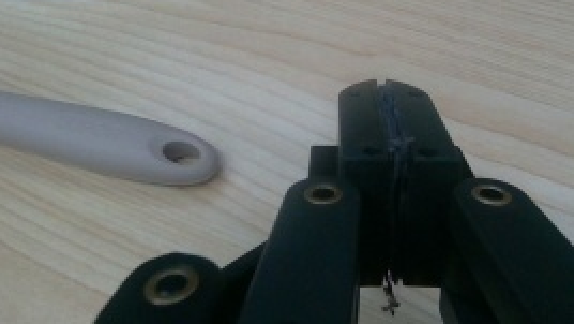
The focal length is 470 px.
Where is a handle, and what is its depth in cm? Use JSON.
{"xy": [118, 144], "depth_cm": 14.9}
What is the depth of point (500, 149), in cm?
16.1
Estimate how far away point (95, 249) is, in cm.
14.6
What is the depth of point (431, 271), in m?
0.080
